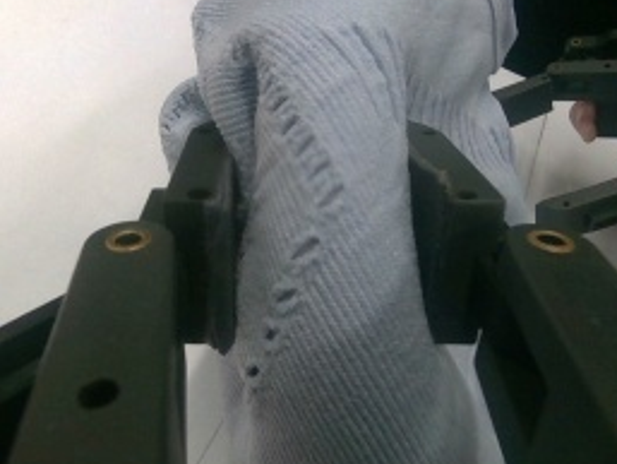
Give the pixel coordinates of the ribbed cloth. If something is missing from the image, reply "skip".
(x=344, y=200)
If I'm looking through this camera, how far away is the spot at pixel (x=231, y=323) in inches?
Roughly 3.6 inches
